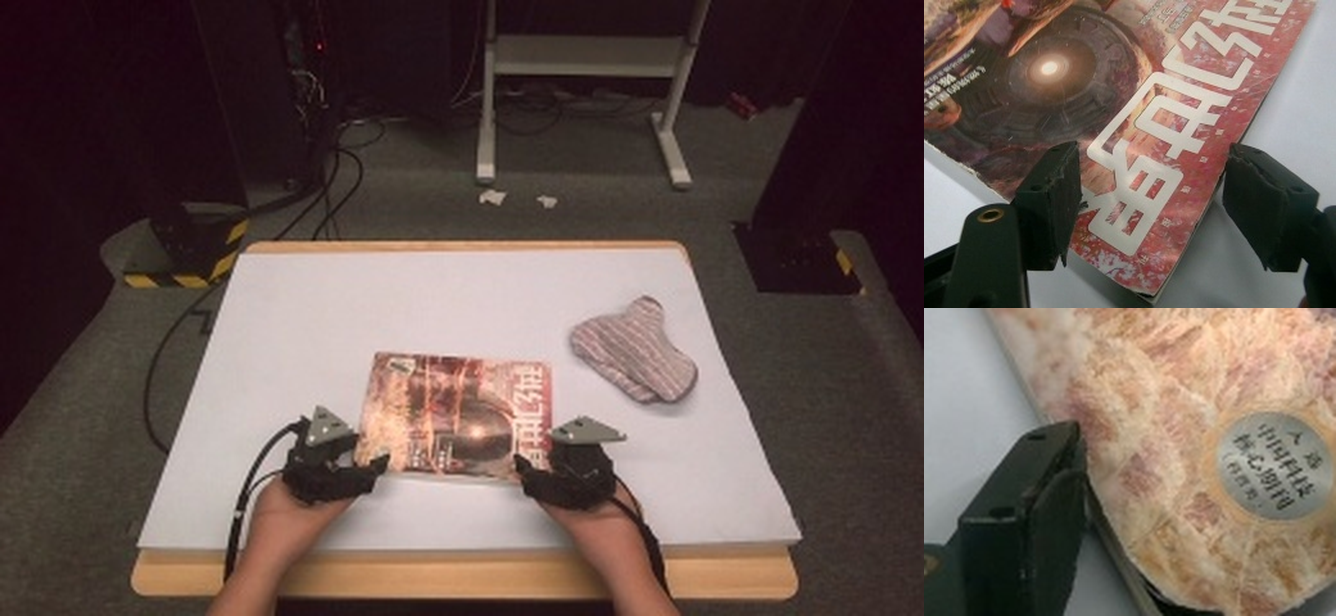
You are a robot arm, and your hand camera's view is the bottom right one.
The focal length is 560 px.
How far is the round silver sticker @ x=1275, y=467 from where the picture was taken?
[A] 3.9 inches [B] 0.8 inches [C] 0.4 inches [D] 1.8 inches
[A] 3.9 inches

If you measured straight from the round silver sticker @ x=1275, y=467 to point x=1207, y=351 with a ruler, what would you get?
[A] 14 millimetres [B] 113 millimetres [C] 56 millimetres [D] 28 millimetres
[D] 28 millimetres

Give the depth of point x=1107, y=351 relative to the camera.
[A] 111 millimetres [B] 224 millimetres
[A] 111 millimetres

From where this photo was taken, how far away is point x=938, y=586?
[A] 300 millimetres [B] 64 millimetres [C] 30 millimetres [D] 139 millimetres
[B] 64 millimetres

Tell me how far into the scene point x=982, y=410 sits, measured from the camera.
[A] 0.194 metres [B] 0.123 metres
[B] 0.123 metres

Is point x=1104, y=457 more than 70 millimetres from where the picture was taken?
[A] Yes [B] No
[A] Yes

